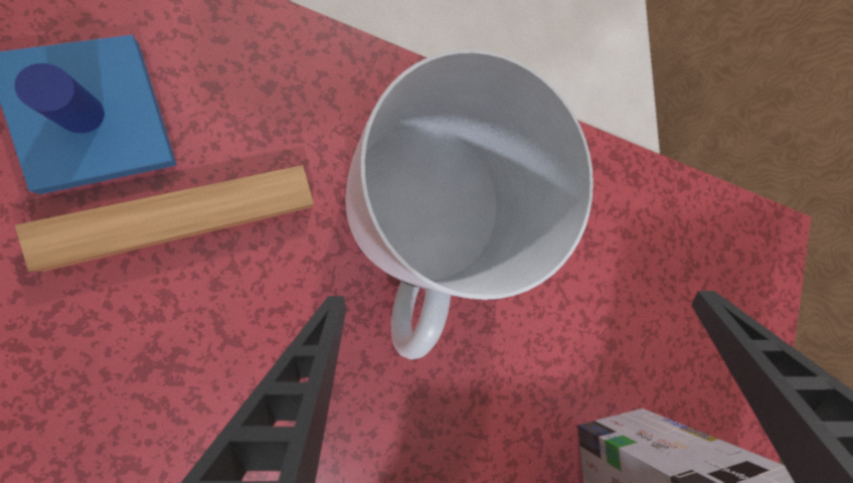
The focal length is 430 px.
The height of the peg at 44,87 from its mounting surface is 2.8 centimeters.
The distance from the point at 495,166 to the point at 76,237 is 20.1 centimeters.
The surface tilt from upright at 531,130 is 1 deg.
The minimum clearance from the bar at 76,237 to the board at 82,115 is 1.4 centimeters.
